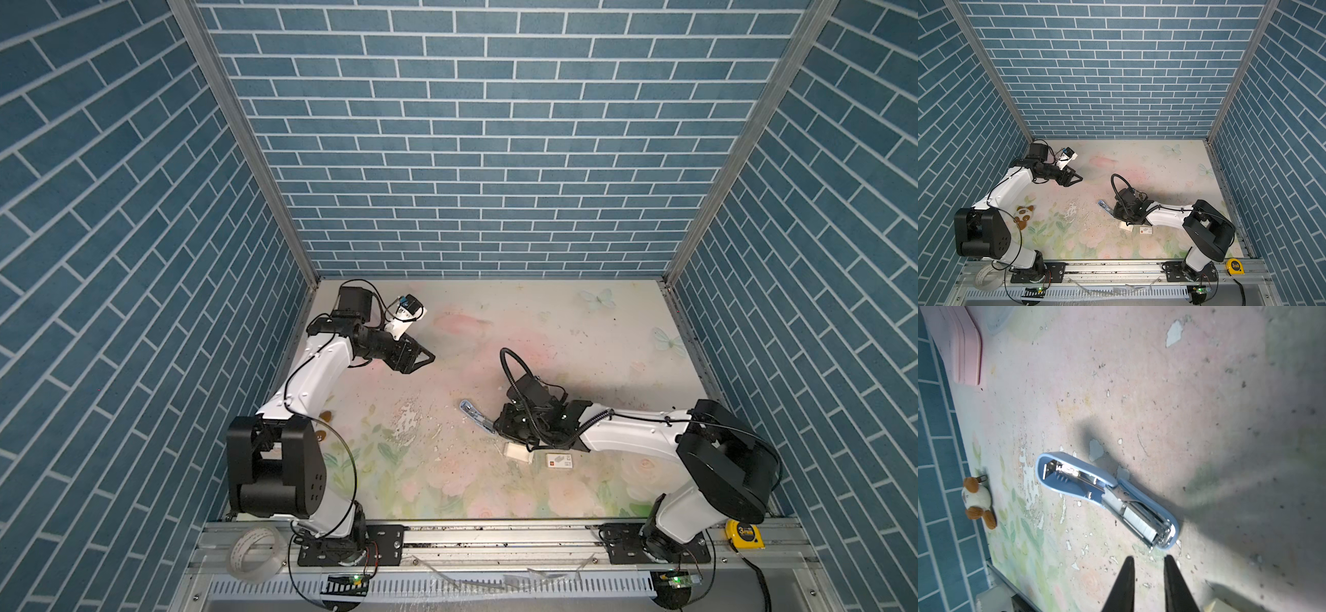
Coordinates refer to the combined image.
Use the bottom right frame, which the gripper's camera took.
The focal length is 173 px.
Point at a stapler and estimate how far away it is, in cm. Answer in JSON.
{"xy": [1099, 491], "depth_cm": 13.2}
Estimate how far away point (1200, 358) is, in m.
0.093
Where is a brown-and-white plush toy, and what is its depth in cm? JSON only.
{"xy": [977, 501], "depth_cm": 32.9}
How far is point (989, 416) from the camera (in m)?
0.287
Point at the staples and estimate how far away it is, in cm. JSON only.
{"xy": [1140, 522], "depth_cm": 11.1}
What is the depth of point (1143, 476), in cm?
12.8
